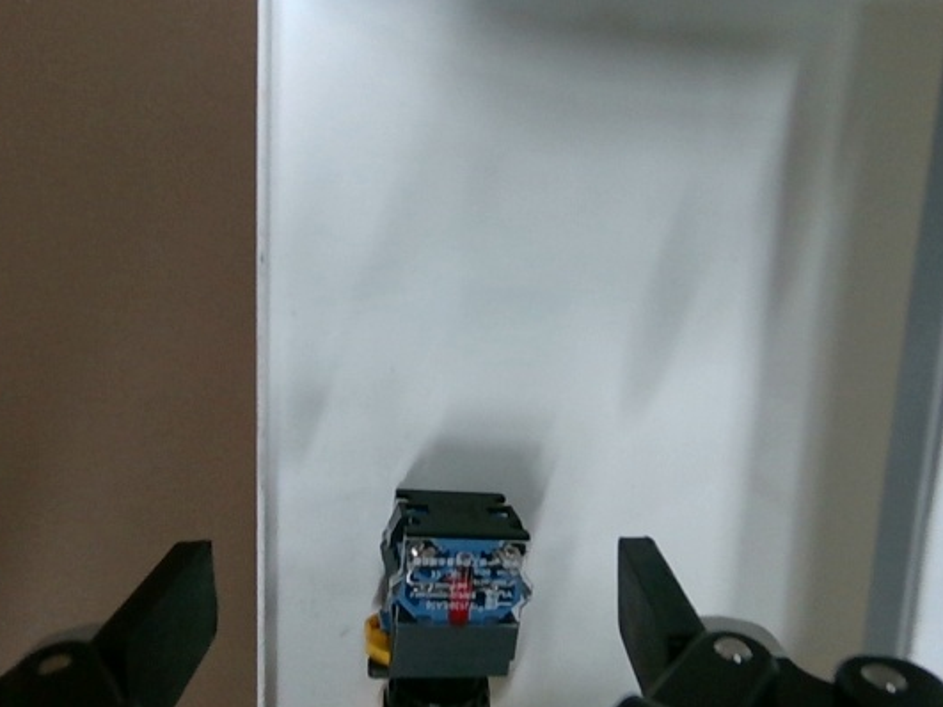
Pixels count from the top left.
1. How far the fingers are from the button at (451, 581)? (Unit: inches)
about 0.5 in
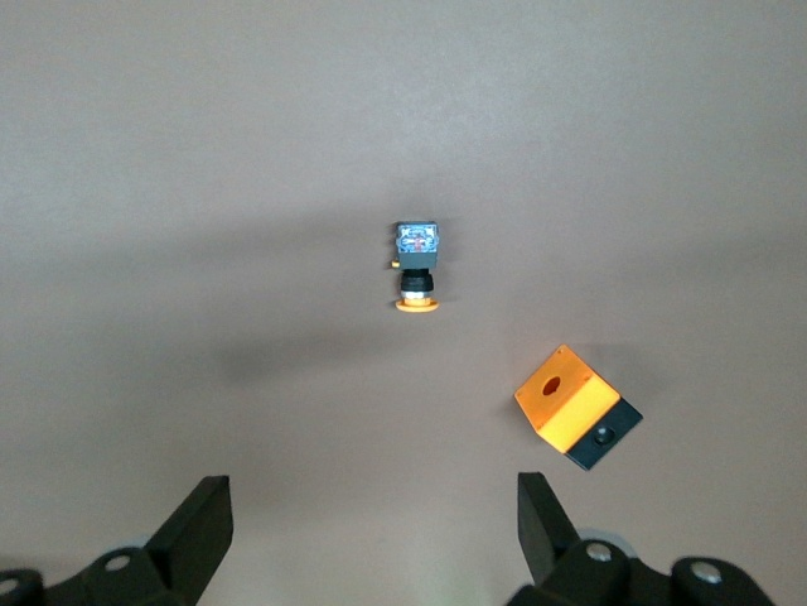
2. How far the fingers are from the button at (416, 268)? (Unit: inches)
about 10.9 in
